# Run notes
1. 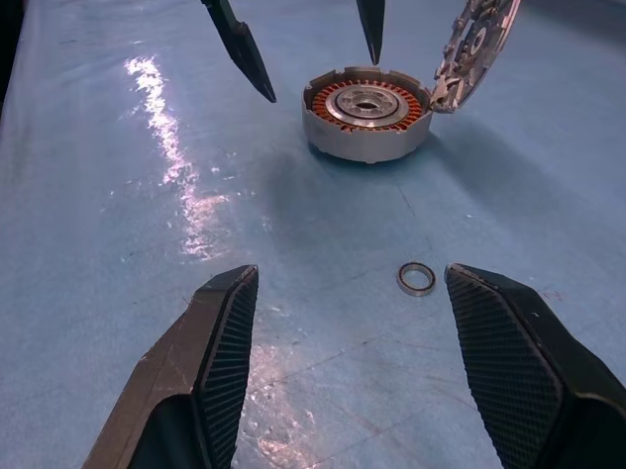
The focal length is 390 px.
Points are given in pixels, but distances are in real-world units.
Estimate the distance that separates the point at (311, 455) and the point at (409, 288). About 9 centimetres
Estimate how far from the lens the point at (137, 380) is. About 6 centimetres
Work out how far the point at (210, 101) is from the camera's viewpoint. About 34 centimetres
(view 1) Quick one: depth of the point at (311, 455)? About 15 centimetres
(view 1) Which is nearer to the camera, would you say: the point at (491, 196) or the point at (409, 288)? The point at (409, 288)
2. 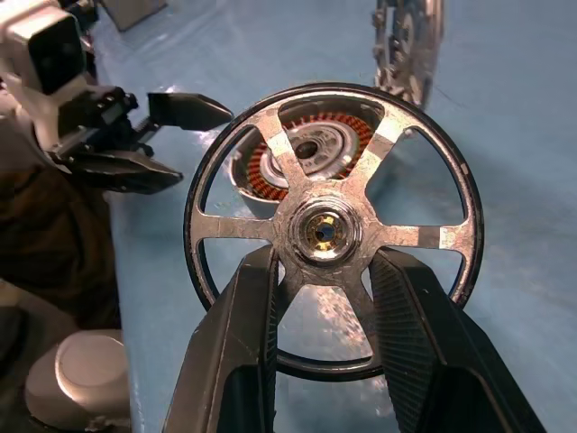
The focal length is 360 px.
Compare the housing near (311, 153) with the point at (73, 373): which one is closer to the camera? The housing near (311, 153)
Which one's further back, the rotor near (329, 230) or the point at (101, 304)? The point at (101, 304)
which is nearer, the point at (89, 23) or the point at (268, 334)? The point at (268, 334)
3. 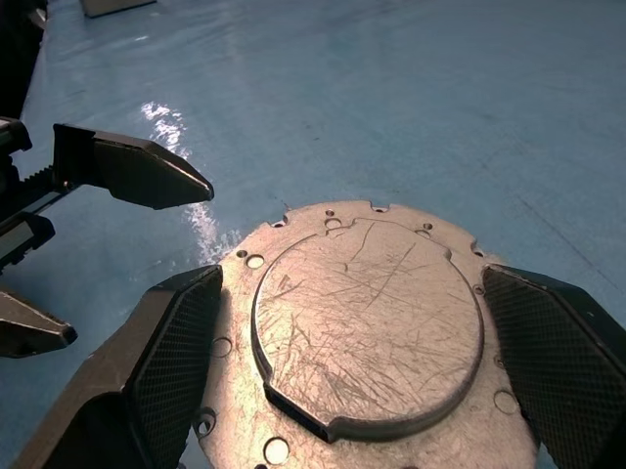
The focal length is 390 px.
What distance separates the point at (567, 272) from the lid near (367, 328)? About 12 centimetres
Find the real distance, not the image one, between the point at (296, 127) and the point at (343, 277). About 20 centimetres
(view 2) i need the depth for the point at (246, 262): About 8 centimetres
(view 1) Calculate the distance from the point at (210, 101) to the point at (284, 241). About 18 centimetres
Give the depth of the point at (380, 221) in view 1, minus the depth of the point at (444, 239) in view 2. 15 centimetres
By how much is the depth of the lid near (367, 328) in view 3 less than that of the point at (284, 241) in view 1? 14 centimetres
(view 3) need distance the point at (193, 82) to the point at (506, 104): About 27 centimetres
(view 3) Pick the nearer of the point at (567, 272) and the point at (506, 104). The point at (567, 272)
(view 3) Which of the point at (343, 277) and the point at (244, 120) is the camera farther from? The point at (244, 120)
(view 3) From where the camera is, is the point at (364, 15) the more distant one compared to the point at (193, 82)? Yes
